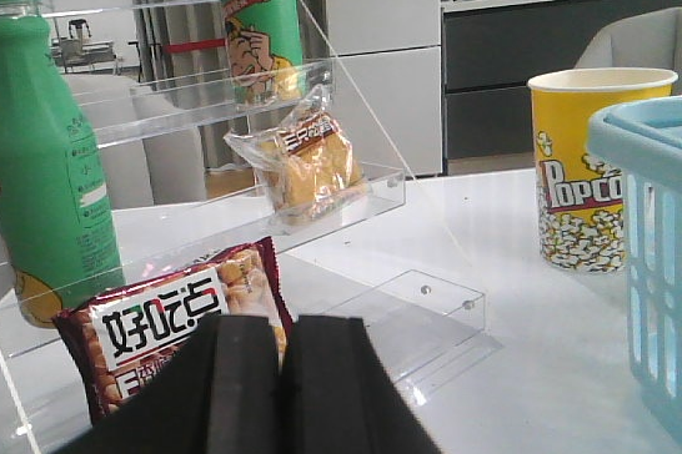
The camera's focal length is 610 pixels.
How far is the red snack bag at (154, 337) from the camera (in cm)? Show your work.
True size: about 13.1 cm
Edge pixels: (76, 365), (279, 294)
Size in pixels = sqrt((279 - 76)^2 + (365 - 294)^2) = 215 px
Distance from the camera = focal length * true size / size in pixels = 610 * 13.1 / 215 = 37.2 cm
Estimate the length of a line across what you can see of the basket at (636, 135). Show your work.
True size: about 17.8 cm
Edge pixels: (635, 102), (635, 376)
Size in pixels = 376 - 102 = 274 px
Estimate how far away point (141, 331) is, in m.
0.347
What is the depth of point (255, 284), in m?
0.392
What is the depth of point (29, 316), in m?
0.361
